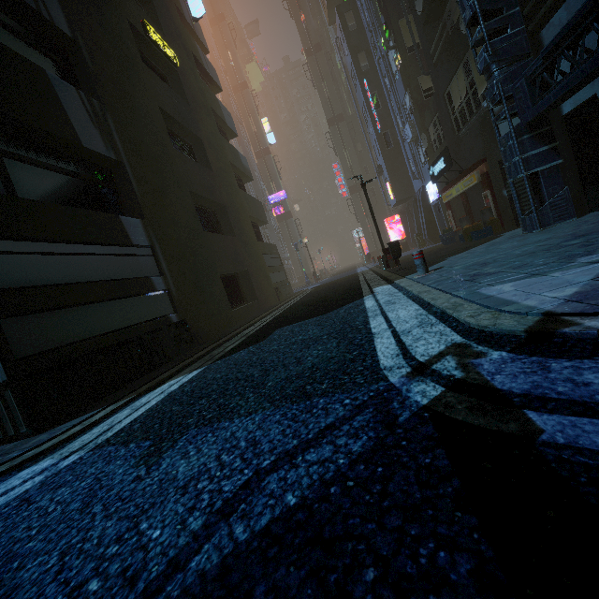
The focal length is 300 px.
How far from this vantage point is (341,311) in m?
5.93

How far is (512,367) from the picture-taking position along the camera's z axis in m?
1.74

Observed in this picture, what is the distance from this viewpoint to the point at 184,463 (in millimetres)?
1924

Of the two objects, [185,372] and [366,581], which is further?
[185,372]

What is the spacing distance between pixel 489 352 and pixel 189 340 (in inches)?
276

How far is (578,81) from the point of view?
5285mm

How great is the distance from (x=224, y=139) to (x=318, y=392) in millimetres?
17499

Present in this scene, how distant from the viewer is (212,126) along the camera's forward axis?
50.1ft

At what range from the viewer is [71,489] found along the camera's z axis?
2121 millimetres

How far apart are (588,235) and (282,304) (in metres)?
10.4

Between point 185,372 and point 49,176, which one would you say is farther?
point 49,176

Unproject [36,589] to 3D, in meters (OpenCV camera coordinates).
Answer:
(-1.12, 1.23, 1.27)

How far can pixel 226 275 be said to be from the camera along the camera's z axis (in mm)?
12703

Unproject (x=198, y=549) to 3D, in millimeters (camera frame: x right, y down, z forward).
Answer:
(-398, 991, 1186)

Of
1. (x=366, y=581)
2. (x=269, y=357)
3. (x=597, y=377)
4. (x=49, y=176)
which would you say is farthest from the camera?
(x=49, y=176)

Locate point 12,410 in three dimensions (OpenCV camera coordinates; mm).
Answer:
(-3786, 1464, 3953)

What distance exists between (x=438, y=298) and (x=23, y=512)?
4488mm

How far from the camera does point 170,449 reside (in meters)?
2.21

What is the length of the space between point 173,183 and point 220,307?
4228mm

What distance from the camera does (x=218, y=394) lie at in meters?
3.18

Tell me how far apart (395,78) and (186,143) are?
14.6 metres

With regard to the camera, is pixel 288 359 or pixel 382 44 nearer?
pixel 288 359

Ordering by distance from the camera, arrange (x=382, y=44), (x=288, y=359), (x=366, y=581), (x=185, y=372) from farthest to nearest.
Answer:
1. (x=382, y=44)
2. (x=185, y=372)
3. (x=288, y=359)
4. (x=366, y=581)
